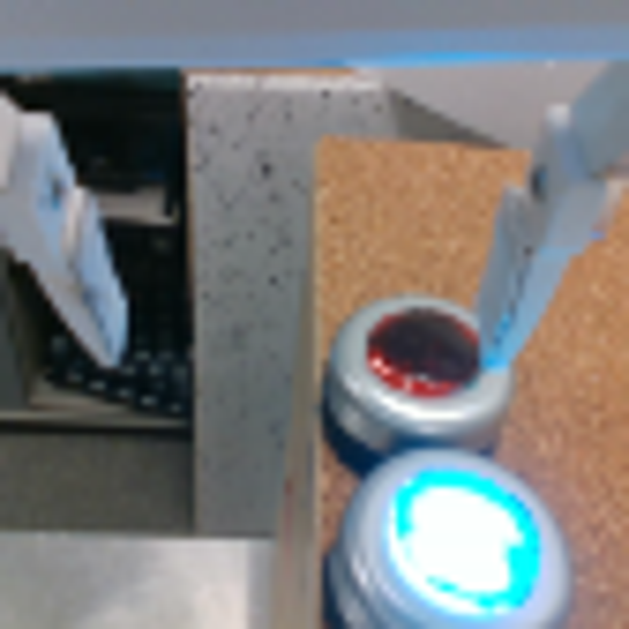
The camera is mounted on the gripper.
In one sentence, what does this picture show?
A gripper's two open fingers are over a pair of silver-rimmed round buttons, one dark red and one brightly lit in cyan, on a brown speckled board.

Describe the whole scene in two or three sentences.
Two round buttons with silver rims sit on a brown, cork-like surface, one dark red and the other glowing bright white and cyan. The two pale fingers of a gripper reach in from the left and right, with the right fingertip by the dark red button. Behind them are a speckled grey surface and a dark area on the left.

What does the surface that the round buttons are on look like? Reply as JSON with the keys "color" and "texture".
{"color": "brown", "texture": "speckled, cork-like"}

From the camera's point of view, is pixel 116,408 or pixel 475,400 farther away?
pixel 116,408

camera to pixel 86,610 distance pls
about 0.689 metres

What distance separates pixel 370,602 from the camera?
about 0.217 metres

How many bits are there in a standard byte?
Eight bits

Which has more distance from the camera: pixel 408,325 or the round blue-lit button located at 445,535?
pixel 408,325

